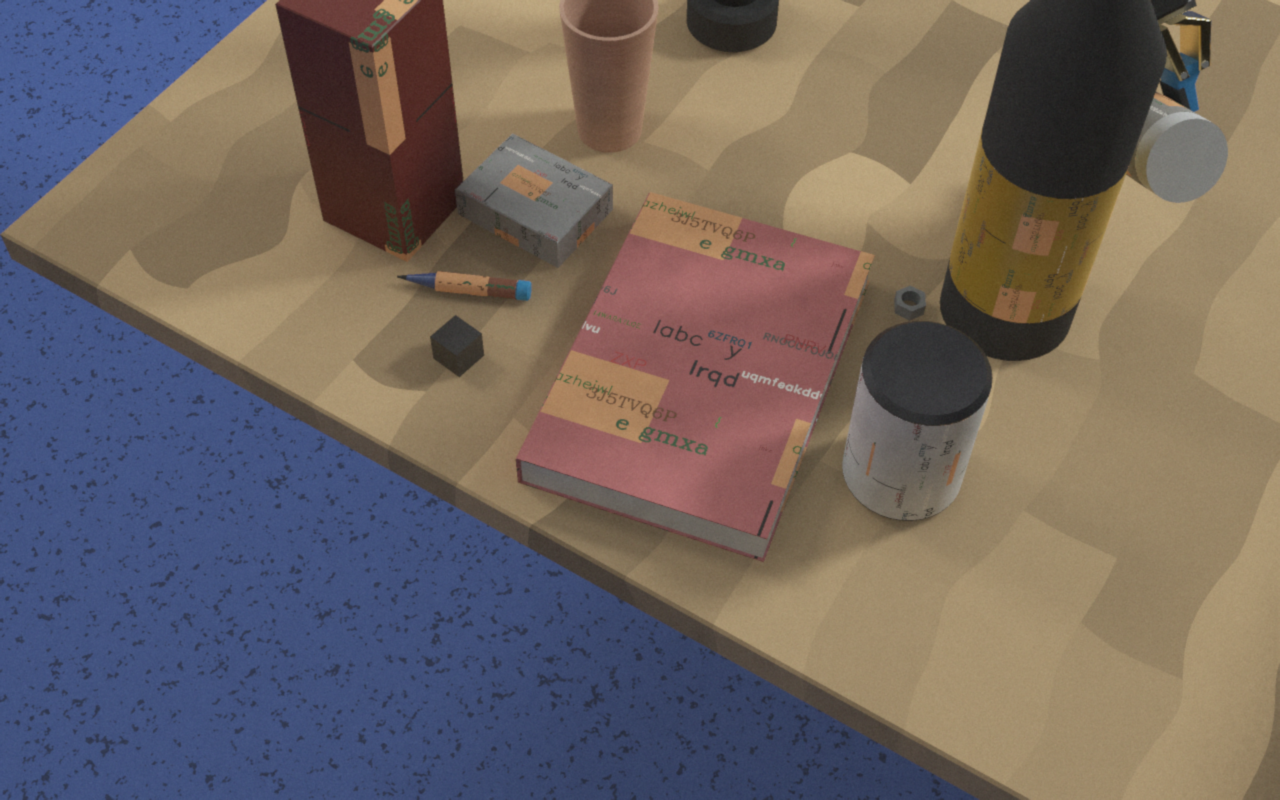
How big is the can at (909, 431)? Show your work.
True span: about 12.5 cm
Edge pixels: (883, 516), (942, 324)
Span in pixels = sqrt((942 - 883)^2 + (516 - 324)^2) = 201 px
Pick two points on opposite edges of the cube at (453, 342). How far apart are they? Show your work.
True span: about 3.1 cm
Edge pixels: (439, 328), (474, 363)
Span in pixels = sqrt((474 - 439)^2 + (363 - 328)^2) = 49 px
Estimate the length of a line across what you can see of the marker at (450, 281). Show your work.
True span: about 9.1 cm
Edge pixels: (397, 276), (530, 291)
Span in pixels = sqrt((530 - 397)^2 + (291 - 276)^2) = 134 px
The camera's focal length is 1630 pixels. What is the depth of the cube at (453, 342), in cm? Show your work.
Distance from the camera = focal length * true span / span in pixels = 1630 * 3.1 / 49 = 103.1 cm
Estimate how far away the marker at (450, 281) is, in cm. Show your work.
Distance from the camera = focal length * true span / span in pixels = 1630 * 9.1 / 134 = 110.7 cm
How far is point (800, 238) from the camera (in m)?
1.086
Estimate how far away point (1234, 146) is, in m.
1.179
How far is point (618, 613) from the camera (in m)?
1.694
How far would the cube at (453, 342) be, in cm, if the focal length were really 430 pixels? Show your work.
Distance from the camera = focal length * true span / span in pixels = 430 * 3.1 / 49 = 27.2 cm
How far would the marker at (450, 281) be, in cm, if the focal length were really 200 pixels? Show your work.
Distance from the camera = focal length * true span / span in pixels = 200 * 9.1 / 134 = 13.6 cm
